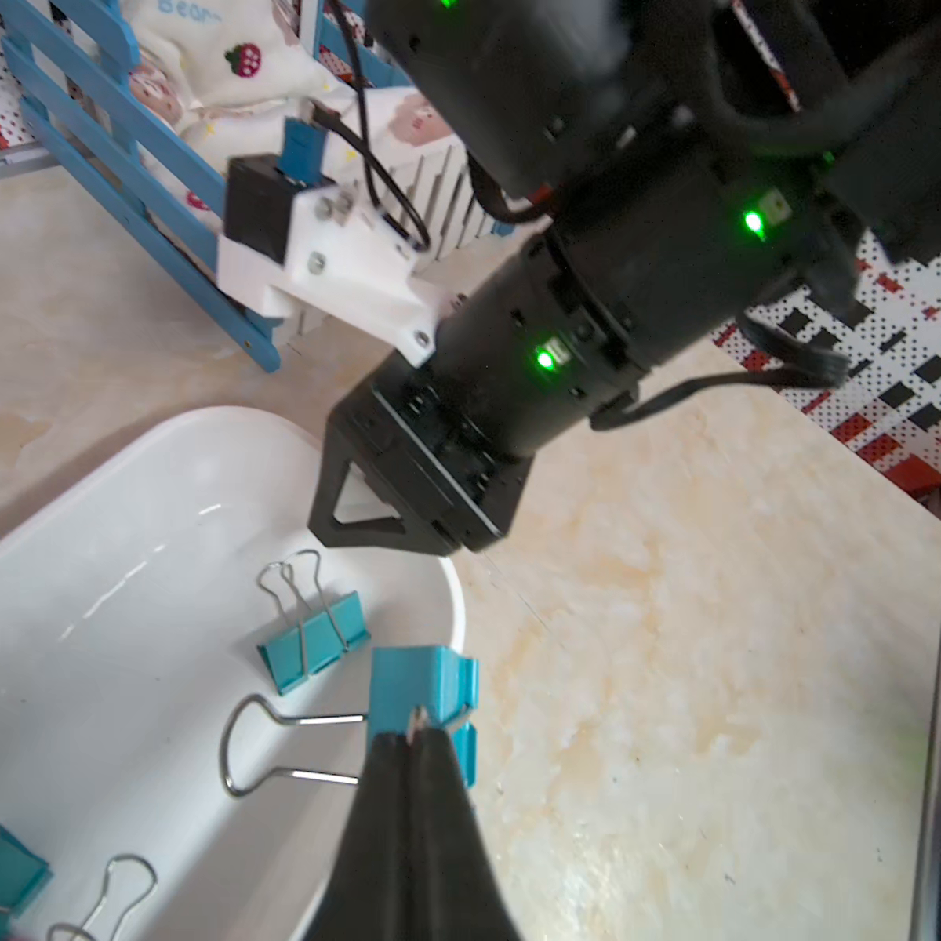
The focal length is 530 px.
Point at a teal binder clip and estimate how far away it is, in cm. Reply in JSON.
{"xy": [320, 638], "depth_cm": 25.4}
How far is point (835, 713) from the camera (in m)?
0.328
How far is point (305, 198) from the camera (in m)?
0.175
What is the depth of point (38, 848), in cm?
19.9
